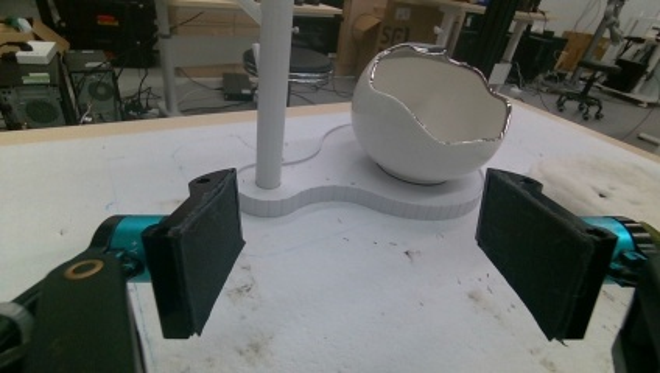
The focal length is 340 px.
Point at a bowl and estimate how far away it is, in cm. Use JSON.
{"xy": [430, 112], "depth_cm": 35.4}
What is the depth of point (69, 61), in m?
1.376
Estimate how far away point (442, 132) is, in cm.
34.8
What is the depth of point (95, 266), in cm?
6.2
